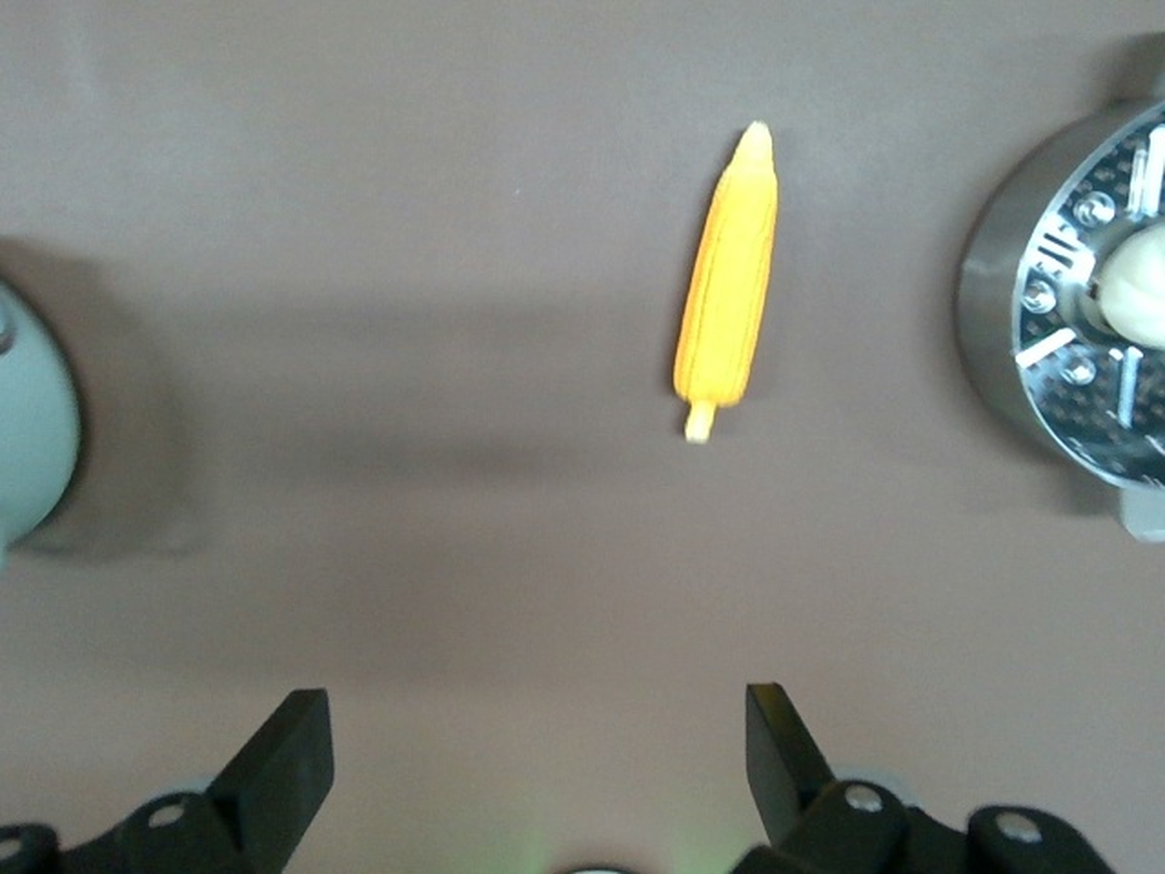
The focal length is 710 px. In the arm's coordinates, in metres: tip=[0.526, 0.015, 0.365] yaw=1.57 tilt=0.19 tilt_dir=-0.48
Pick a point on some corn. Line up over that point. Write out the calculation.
Corn: pixel (730, 277)
Going straight down, the gripper lands at: (610, 384)
Error right in the picture ≈ 0.077 m
Error up in the picture ≈ 0.077 m
Picture right, in the arm's axes = (cos(yaw), sin(yaw)) = (cos(1.57), sin(1.57)) = (0.001, 1.000)
Picture up, in the arm's axes = (-sin(yaw), cos(yaw)) = (-1.000, 0.001)
Move = error right × picture right + error up × picture up = 0.077 × (0.001, 1.000) + 0.077 × (-1.000, 0.001) = (-0.077, 0.077) m
Goal = tip + move = (0.526, 0.015) + (-0.077, 0.077) = (0.449, 0.092) m
Length of the move = √((-0.077)² + 0.077²) = 0.109 m
Lined up to begin with (within 0.02 m)? 0.109 ≥ 0.02, so no
